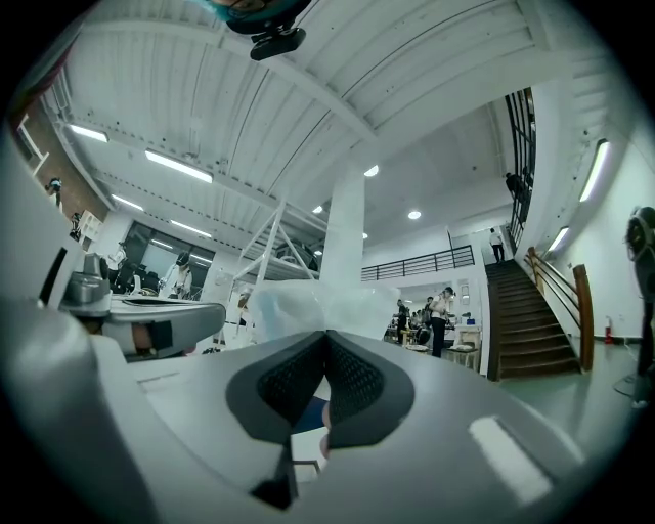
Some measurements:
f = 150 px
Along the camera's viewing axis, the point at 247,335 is eighty-five centimetres out.
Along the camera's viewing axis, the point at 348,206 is one hundred thirty-six centimetres out.
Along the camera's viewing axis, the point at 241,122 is one hundred thirty-five centimetres out.
